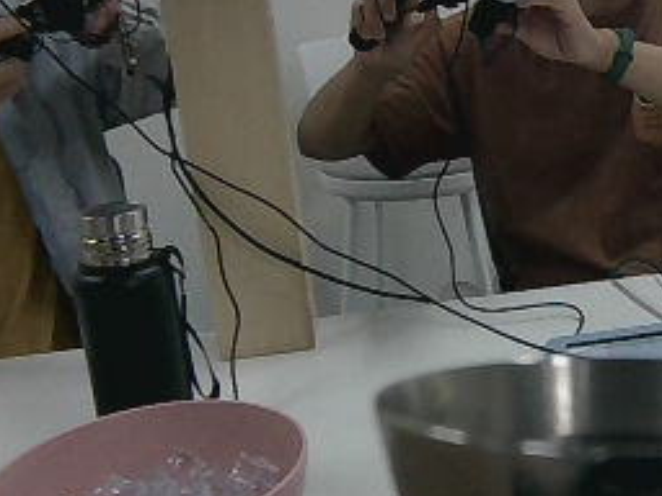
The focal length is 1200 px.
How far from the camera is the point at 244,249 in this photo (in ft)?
3.873

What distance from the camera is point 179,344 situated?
3.011 ft

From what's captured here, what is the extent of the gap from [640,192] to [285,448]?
885mm

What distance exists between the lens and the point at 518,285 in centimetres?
167.7

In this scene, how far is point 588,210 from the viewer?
157.7cm

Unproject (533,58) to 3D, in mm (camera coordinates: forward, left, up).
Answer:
(1558, -266, 251)

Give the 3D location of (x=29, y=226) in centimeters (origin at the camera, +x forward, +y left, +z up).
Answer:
(146.5, 34.5, 2.7)

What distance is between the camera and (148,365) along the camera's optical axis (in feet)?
2.961

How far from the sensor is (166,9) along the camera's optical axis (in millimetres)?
1125

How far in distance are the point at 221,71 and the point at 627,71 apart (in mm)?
451

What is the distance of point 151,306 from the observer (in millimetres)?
890

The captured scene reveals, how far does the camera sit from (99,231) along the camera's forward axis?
0.887m

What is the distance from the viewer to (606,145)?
156.0cm

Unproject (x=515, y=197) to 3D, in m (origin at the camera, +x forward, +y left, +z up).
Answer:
(1.625, -0.251, 0.068)

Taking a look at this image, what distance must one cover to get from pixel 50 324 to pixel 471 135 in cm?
59.1
